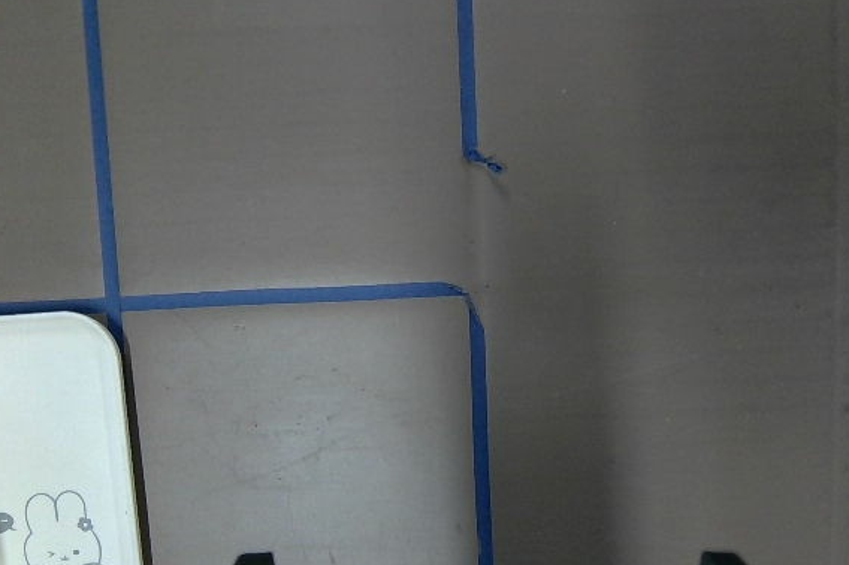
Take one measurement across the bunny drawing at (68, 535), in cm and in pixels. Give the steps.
True size ≈ 4.6 cm
Endpoints: (27, 537), (94, 534)
Size in the image = √((94 - 27)² + (537 - 534)²) = 67 px
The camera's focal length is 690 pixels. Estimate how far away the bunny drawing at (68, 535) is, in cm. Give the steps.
Distance = focal length × true size / size in the image = 690 × 4.6 / 67 = 47.4 cm
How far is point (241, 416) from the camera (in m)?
0.465
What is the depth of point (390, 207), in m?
0.452
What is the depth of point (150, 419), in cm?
46.6
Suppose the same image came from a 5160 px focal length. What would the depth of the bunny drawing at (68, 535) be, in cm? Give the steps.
Distance = focal length × true size / size in the image = 5160 × 4.6 / 67 = 354.3 cm
